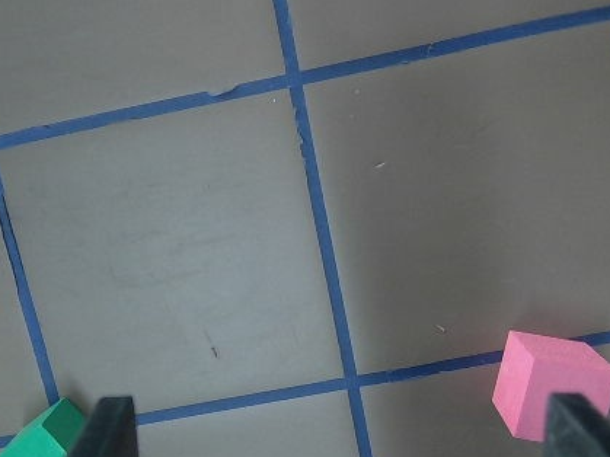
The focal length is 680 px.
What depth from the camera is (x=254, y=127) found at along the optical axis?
1.647 ft

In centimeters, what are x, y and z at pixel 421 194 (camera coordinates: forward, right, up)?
(50.8, 8.6, 2.5)

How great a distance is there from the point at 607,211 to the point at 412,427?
221 millimetres

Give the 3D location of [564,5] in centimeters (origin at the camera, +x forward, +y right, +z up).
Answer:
(48.2, 18.1, 15.6)

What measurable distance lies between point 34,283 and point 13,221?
5.0cm

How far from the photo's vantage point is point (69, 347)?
53.5 cm

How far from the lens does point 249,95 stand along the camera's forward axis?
498mm

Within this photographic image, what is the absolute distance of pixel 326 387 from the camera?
53.5 cm

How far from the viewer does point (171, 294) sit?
52.6 cm

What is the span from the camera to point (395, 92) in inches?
19.51

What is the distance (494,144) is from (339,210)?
0.399 feet

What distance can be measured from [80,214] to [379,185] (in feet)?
0.745

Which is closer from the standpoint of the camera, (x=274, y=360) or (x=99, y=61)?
(x=99, y=61)

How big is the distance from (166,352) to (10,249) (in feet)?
0.474

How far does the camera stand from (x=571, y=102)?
494 mm

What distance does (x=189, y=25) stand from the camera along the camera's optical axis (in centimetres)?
49.1

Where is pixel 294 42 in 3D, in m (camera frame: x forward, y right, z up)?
(0.491, -0.007, 0.133)

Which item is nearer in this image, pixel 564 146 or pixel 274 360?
pixel 564 146

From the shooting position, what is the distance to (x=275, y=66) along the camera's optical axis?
49.4cm

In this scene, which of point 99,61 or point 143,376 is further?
point 143,376

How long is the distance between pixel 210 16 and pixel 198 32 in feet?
0.046
